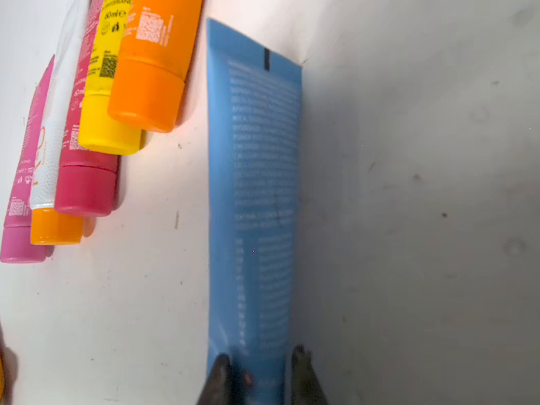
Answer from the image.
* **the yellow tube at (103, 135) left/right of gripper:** left
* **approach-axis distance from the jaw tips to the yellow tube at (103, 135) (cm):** 8.8
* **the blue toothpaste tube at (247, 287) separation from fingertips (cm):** 2.4
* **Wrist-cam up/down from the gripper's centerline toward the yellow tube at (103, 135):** up
